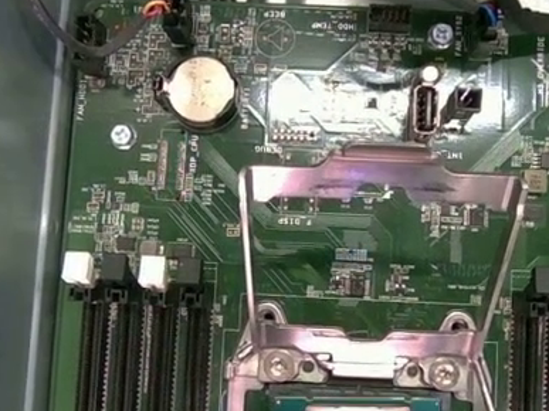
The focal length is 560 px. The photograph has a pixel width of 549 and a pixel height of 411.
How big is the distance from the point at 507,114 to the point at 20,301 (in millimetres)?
149

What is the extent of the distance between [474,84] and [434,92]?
0.68 inches

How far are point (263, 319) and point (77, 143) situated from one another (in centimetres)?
7.8

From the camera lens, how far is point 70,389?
0.539 ft

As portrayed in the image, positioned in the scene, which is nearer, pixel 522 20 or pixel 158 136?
pixel 522 20

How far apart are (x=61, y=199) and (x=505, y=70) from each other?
140 mm

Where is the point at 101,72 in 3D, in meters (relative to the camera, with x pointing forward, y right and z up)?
(0.178, -0.052, 0.040)

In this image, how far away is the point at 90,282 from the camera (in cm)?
15.4

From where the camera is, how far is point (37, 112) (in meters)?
0.165

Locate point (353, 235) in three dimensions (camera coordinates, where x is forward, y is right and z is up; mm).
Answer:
(164, 24, -9)

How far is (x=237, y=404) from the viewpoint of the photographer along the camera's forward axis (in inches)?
6.26

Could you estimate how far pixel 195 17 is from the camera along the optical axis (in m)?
0.178

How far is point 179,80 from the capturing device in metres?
0.171

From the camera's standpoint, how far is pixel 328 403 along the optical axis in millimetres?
150

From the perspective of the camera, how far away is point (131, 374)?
0.162m
